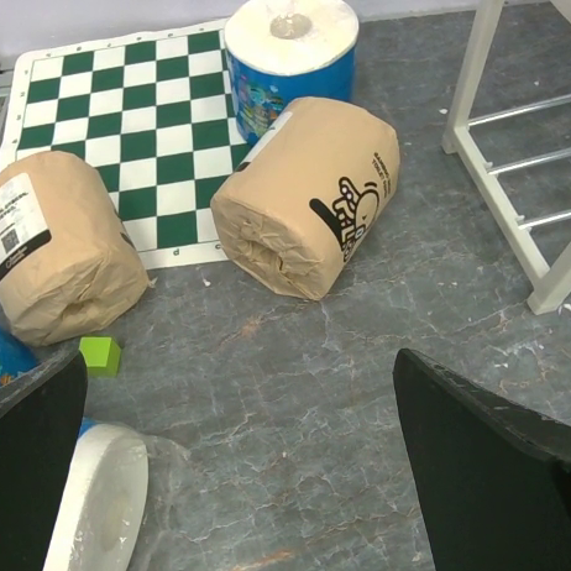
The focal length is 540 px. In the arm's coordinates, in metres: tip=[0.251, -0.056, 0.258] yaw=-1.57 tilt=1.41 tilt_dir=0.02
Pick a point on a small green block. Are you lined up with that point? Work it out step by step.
Small green block: at (101, 351)
Where the gripper would land if it went straight down: (288, 509)
Error right in the picture ≈ -0.137 m
Error up in the picture ≈ 0.111 m
Picture right, in the arm's axes = (cos(yaw), sin(yaw)) = (cos(-1.57), sin(-1.57)) = (0.001, -1.000)
Picture up, in the arm's axes = (-sin(yaw), cos(yaw)) = (1.000, 0.001)
Move = error right · picture right + error up · picture up = -0.137 · (0.001, -1.000) + 0.111 · (1.000, 0.001) = (0.111, 0.137) m
New position = tip + move = (0.251, -0.056) + (0.111, 0.137) = (0.362, 0.081) m
Length of the move = √(0.111² + 0.137²) = 0.176 m
Lined up (within 0.02 m)? 0.176 ≥ 0.02, so no
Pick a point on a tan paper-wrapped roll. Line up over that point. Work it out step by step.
Tan paper-wrapped roll: at (298, 204)
Where the gripper would land if it went straight down: (288, 509)
Error right in the picture ≈ 0.019 m
Error up in the picture ≈ 0.177 m
Picture right, in the arm's axes = (cos(yaw), sin(yaw)) = (cos(-1.57), sin(-1.57)) = (0.001, -1.000)
Picture up, in the arm's axes = (-sin(yaw), cos(yaw)) = (1.000, 0.001)
Move = error right · picture right + error up · picture up = 0.019 · (0.001, -1.000) + 0.177 · (1.000, 0.001) = (0.177, -0.019) m
New position = tip + move = (0.251, -0.056) + (0.177, -0.019) = (0.428, -0.075) m
Length of the move = √(0.177² + (-0.019)²) = 0.178 m
Already lined up (within 0.02 m)? 0.178 ≥ 0.02, so no
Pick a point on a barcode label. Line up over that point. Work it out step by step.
Barcode label: at (10, 240)
Where the gripper would land if it went straight down: (288, 509)
Error right in the picture ≈ -0.187 m
Error up in the picture ≈ 0.169 m
Picture right, in the arm's axes = (cos(yaw), sin(yaw)) = (cos(-1.57), sin(-1.57)) = (0.001, -1.000)
Picture up, in the arm's axes = (-sin(yaw), cos(yaw)) = (1.000, 0.001)
Move = error right · picture right + error up · picture up = -0.187 · (0.001, -1.000) + 0.169 · (1.000, 0.001) = (0.169, 0.187) m
New position = tip + move = (0.251, -0.056) + (0.169, 0.187) = (0.420, 0.131) m
Length of the move = √(0.169² + 0.187²) = 0.252 m
Already lined up (within 0.02 m)? 0.252 ≥ 0.02, so no
